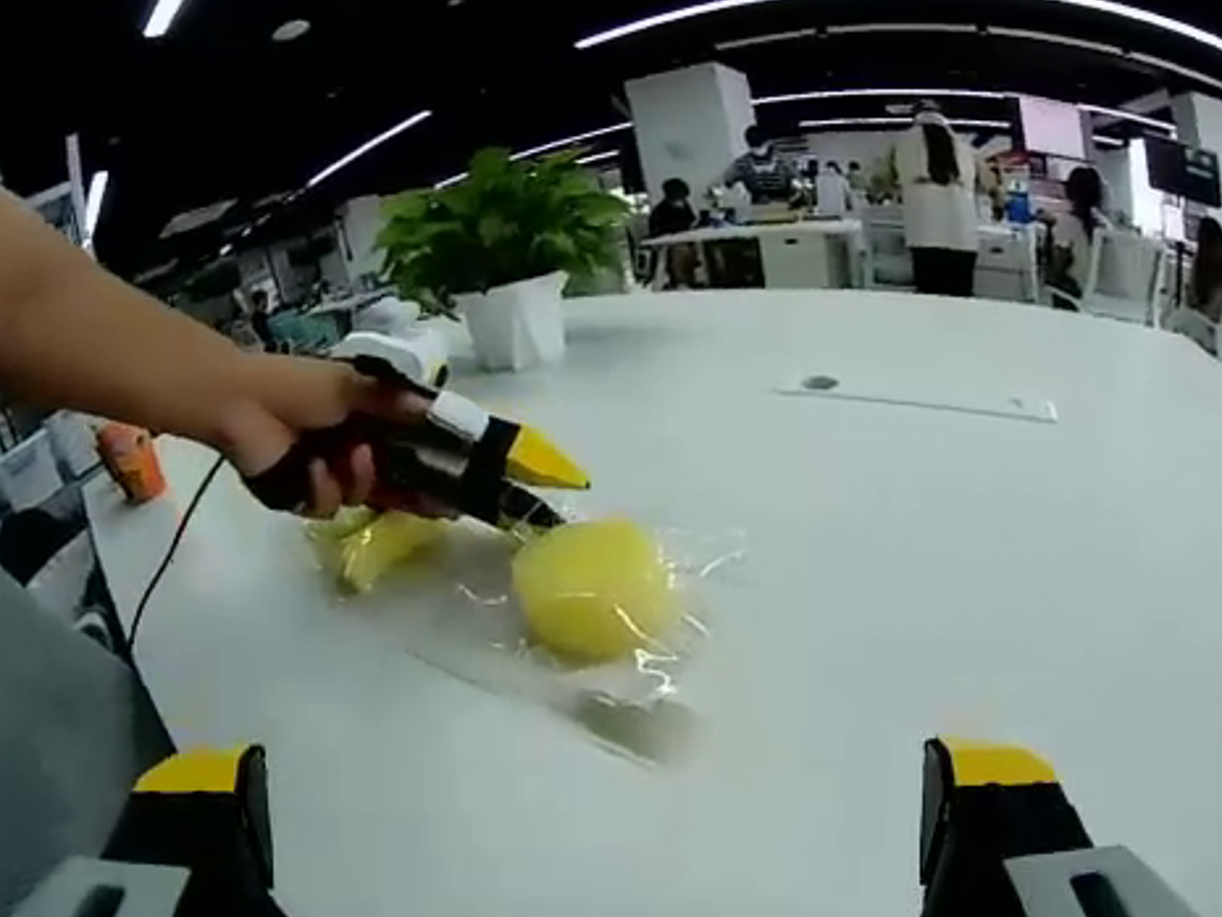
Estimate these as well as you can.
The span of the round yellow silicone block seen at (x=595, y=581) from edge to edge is 7 cm.
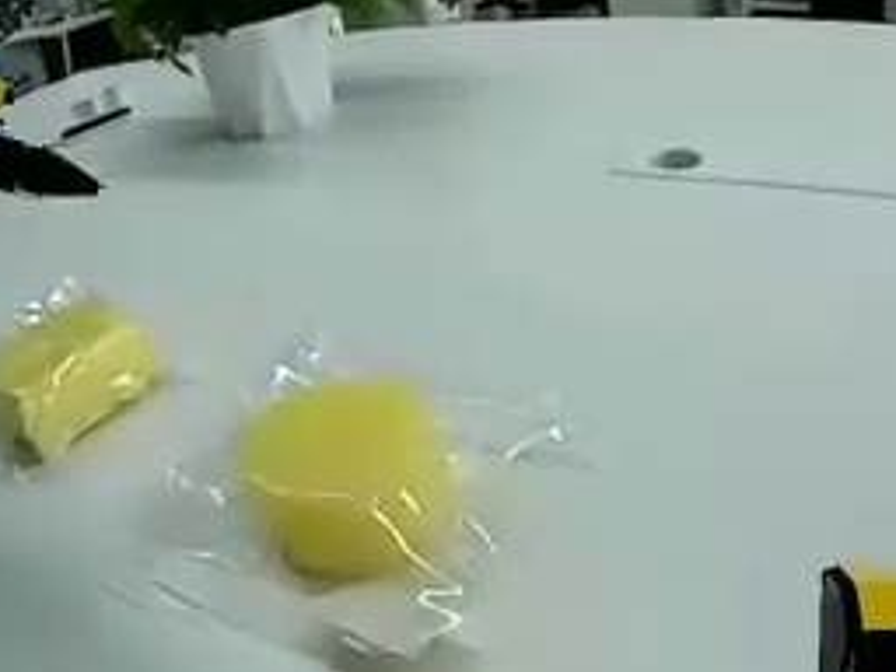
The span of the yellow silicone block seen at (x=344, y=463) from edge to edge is 7 cm.
